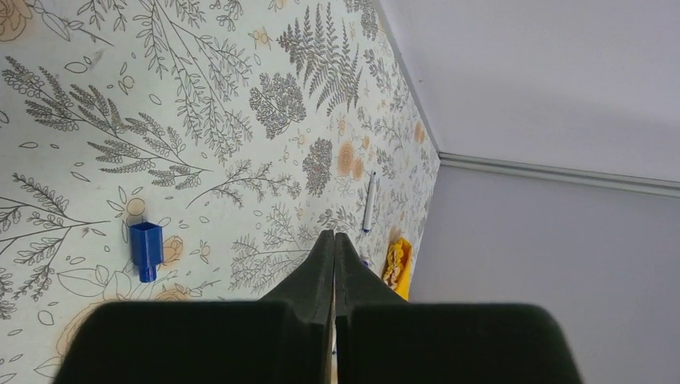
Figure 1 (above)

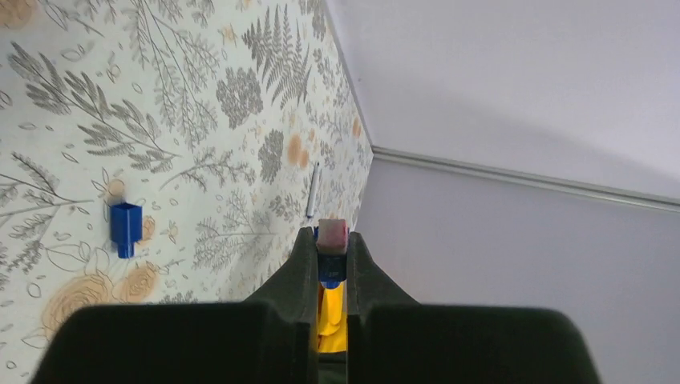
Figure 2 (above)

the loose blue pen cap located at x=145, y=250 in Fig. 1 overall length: 1.4 inches
